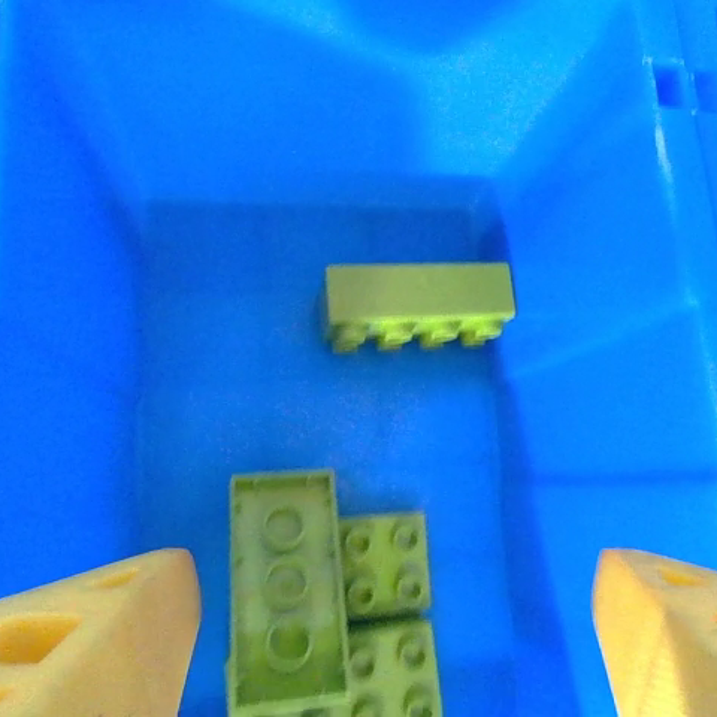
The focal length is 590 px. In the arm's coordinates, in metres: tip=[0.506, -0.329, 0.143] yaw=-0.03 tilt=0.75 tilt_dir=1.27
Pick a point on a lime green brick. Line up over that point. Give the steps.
Lime green brick: pixel (287, 620)
Spot straight below the gripper: (323, 552)
Gap right in the picture ~ -0.010 m
Gap up in the picture ~ -0.017 m
Picture right, in the arm's axes = (cos(yaw), sin(yaw)) = (cos(-0.03), sin(-0.03)) = (1.000, -0.030)
Picture up, in the arm's axes = (-sin(yaw), cos(yaw)) = (0.030, 1.000)
Move = gap right * picture right + gap up * picture up = -0.010 * (1.000, -0.030) + (-0.017) * (0.030, 1.000) = (-0.011, -0.017) m
New position = tip + move = (0.506, -0.329) + (-0.011, -0.017) = (0.495, -0.346) m
Length of the move = sqrt((-0.011)**2 + (-0.017)**2) = 0.02025 m
Already lined up (within 0.02 m)? 0.02025 >= 0.02, so no
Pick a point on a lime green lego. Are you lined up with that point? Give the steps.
Lime green lego: pixel (393, 305)
Spot straight below the gripper: (323, 552)
Gap right in the picture ~ 0.021 m
Gap up in the picture ~ 0.077 m
Picture right, in the arm's axes = (cos(yaw), sin(yaw)) = (cos(-0.03), sin(-0.03)) = (1.000, -0.030)
Picture up, in the arm's axes = (-sin(yaw), cos(yaw)) = (0.030, 1.000)
Move = gap right * picture right + gap up * picture up = 0.021 * (1.000, -0.030) + 0.077 * (0.030, 1.000) = (0.023, 0.076) m
New position = tip + move = (0.506, -0.329) + (0.023, 0.076) = (0.529, -0.253) m
Length of the move = sqrt(0.023**2 + 0.076**2) = 0.079 m
Lined up (within 0.02 m)? 0.079 >= 0.02, so no
